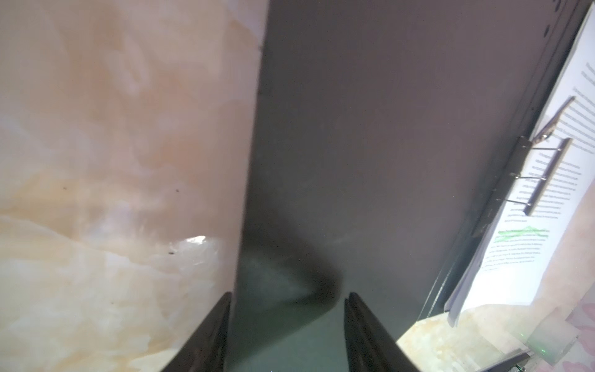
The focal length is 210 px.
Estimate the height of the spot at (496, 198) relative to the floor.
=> Its height is 1.7 centimeters.
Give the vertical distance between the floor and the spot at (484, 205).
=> It's 1.5 centimeters up.
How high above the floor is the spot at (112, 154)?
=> Its height is 0.0 centimeters.
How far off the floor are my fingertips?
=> The drop is 4.3 centimeters.
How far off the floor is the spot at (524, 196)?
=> Its height is 2.5 centimeters.
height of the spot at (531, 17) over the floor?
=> It's 2.9 centimeters up.
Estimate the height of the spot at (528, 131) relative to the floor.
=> It's 1.7 centimeters up.
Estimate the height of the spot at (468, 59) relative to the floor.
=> Its height is 3.2 centimeters.
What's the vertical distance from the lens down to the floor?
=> It's 10.7 centimeters up.
